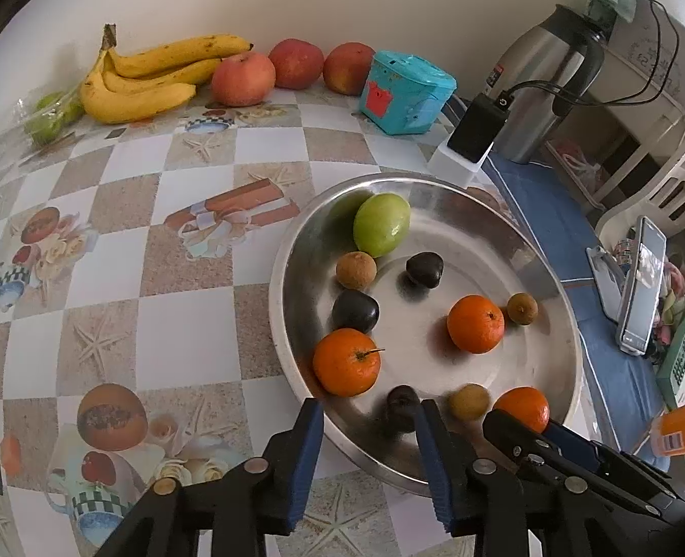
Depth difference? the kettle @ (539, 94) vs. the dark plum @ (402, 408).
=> Around 6.2 in.
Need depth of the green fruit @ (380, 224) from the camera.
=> Around 8.0 in.
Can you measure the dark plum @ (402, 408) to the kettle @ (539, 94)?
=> Around 17.2 in.
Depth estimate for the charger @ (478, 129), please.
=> Around 10.2 in.
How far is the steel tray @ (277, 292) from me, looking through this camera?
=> Around 6.3 in.
